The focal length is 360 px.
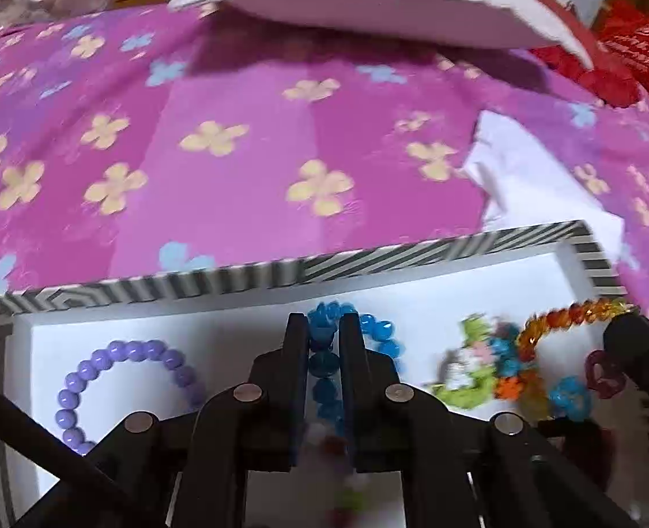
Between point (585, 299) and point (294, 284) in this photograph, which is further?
point (585, 299)

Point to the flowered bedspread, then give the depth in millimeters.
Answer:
(211,135), 220 millimeters

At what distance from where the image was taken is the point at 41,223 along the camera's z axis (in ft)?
0.546

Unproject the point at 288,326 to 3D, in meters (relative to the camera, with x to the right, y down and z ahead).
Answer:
(-0.012, 0.020, 0.115)

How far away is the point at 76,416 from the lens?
0.397 ft

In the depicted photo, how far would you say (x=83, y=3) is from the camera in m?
0.353

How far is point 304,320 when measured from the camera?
0.389ft

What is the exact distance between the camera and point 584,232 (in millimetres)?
180

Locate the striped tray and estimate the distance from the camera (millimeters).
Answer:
[234, 276], 137 millimeters

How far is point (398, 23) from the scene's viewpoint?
0.262 meters

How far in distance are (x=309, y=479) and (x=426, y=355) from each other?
7.9 cm

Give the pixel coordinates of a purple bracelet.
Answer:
(119, 383)

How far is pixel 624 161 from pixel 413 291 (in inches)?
14.57

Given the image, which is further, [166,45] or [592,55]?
[592,55]

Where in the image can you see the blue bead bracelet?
[326, 354]

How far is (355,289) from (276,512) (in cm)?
11.0

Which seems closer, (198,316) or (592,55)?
(198,316)

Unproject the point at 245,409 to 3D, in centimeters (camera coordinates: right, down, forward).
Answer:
(-1.8, 3.3, 7.5)

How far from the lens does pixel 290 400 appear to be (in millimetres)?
83

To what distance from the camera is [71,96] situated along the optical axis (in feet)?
0.733

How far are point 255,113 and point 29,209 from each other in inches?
6.87
